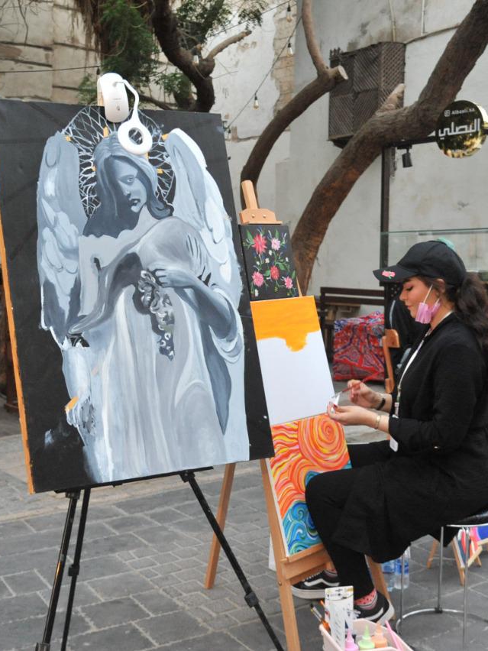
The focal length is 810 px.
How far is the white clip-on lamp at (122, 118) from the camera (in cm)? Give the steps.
Opposite edges: (102, 74), (148, 154)
Real size: about 31.7 cm
Size in the image = sqrt((148 - 102)^2 + (154 - 74)^2) = 92 px
Distance = focal length * real size / size in the image = 810 * 31.7 / 92 = 279.1 cm
